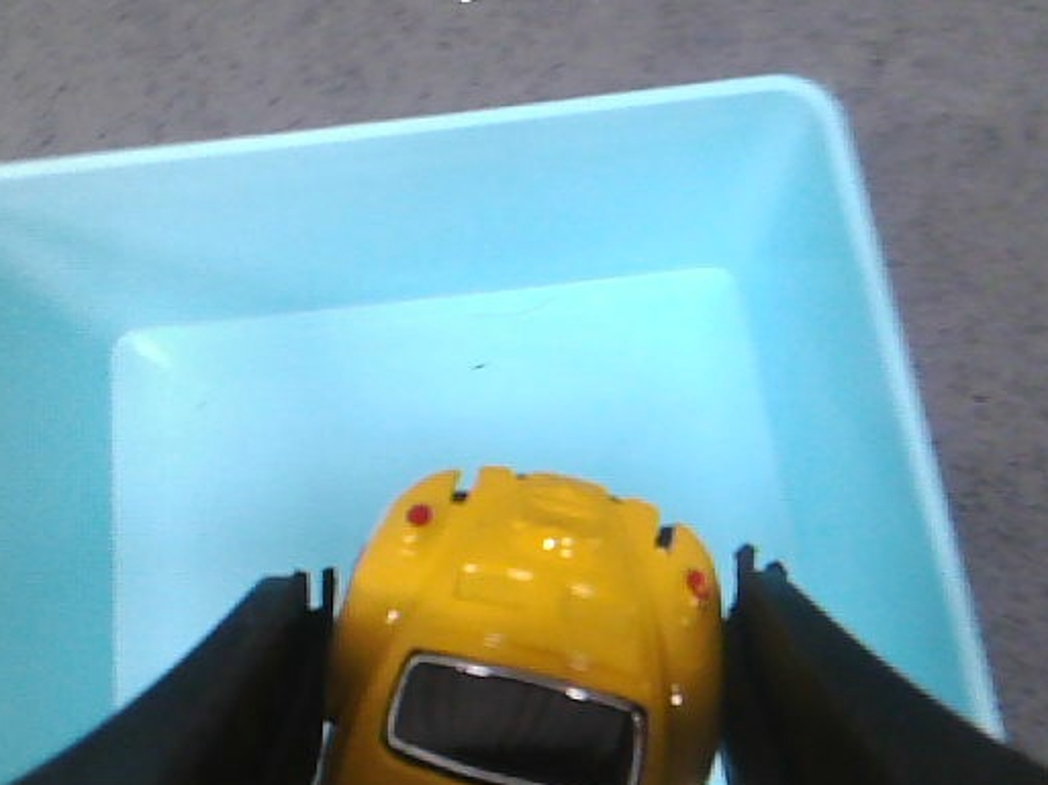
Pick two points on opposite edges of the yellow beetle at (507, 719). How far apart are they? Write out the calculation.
Actual span ≈ 4.2 cm
Opposite edges: (331, 696), (714, 748)
Apparent span = √((714 − 331)² + (748 − 696)²) = 387 px
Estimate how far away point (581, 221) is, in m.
0.309
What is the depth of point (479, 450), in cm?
33.8
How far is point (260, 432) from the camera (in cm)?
34.4
